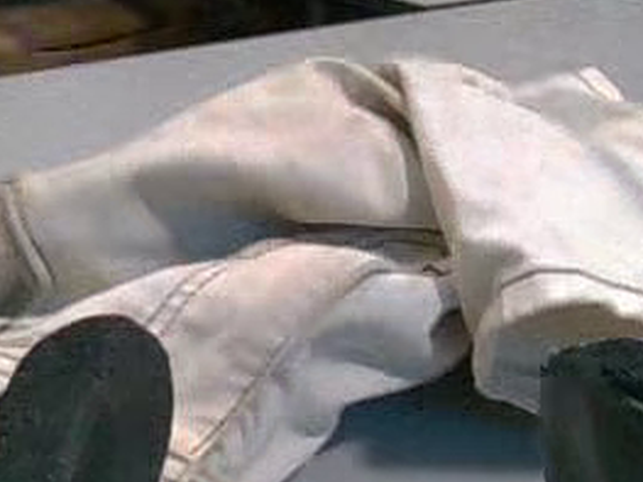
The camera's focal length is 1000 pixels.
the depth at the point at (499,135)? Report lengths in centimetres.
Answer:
33.4 cm.
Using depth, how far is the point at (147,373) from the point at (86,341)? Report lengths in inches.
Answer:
0.3 in.
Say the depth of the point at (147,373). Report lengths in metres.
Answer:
0.096 m.
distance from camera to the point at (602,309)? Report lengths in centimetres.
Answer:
27.3 cm.
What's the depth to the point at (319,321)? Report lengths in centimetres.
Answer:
28.6 cm.
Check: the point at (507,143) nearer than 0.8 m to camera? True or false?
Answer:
True.
